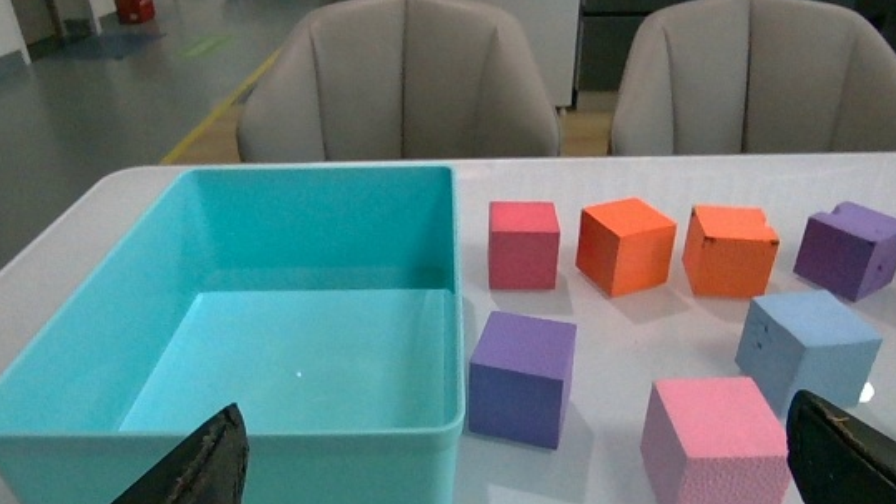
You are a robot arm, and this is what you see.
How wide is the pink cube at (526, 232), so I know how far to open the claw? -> About 2.3 inches, judging by the image.
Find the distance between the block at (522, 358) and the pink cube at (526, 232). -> I get 6.9 inches.
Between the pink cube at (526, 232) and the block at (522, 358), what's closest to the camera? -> Going with the block.
